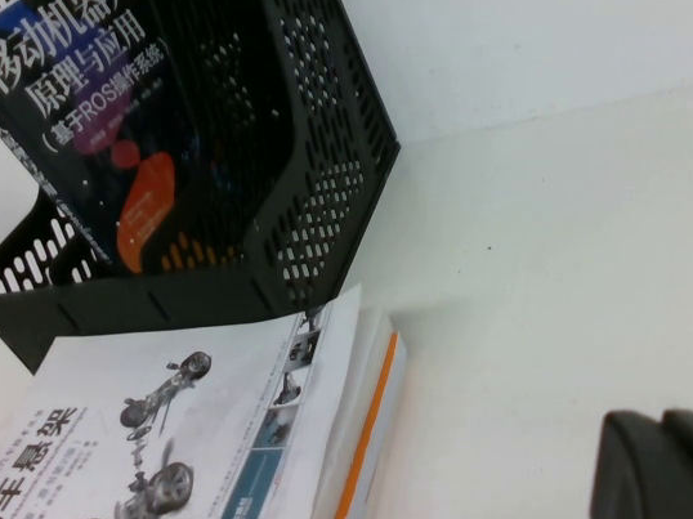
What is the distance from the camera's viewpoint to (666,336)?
1.376 ft

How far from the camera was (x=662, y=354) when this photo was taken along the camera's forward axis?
1.350ft

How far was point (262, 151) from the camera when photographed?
2.157 feet

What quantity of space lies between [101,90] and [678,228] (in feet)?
1.279

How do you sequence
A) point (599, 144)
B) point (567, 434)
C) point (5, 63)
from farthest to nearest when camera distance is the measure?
point (599, 144), point (5, 63), point (567, 434)

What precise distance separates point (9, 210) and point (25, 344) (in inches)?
15.20

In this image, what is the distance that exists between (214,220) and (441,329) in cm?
20.3

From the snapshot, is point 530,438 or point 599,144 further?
point 599,144

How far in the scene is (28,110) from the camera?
0.502 metres

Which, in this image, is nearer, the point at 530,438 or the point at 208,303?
the point at 530,438

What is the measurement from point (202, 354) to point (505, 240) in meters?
0.217

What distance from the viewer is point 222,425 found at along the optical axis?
1.420 ft

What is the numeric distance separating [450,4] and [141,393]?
363 mm

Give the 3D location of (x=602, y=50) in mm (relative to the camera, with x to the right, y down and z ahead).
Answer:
(191, -156, 590)

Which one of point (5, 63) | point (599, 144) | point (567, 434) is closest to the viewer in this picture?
point (567, 434)

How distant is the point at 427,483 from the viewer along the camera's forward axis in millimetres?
405

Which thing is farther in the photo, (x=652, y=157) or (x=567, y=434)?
(x=652, y=157)

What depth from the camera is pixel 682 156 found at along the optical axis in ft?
1.740

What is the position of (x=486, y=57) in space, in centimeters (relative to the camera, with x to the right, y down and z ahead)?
(11.0, -16.0, 62.0)

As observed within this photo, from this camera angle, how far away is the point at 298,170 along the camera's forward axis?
53.1 cm

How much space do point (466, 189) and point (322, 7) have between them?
0.177 meters

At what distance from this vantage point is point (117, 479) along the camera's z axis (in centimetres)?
43.3

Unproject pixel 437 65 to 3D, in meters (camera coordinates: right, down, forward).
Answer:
(0.074, -0.158, 0.636)
